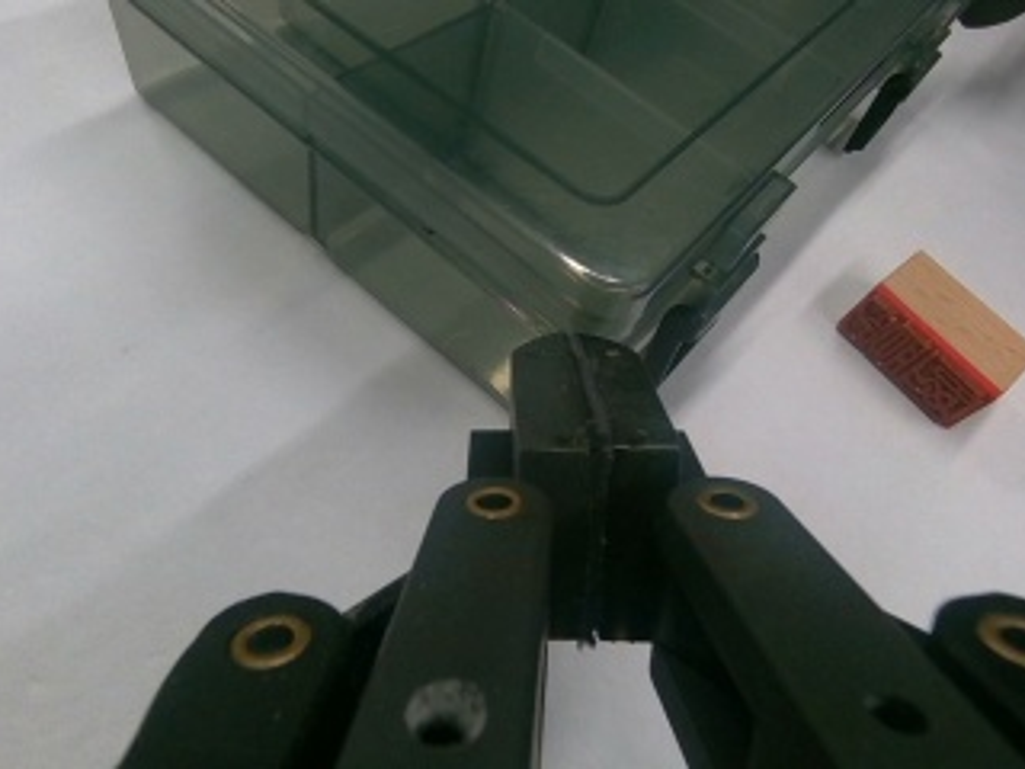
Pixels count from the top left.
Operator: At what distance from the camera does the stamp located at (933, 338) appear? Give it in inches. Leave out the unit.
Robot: 6.0
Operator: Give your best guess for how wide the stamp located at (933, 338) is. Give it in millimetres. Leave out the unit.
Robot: 34
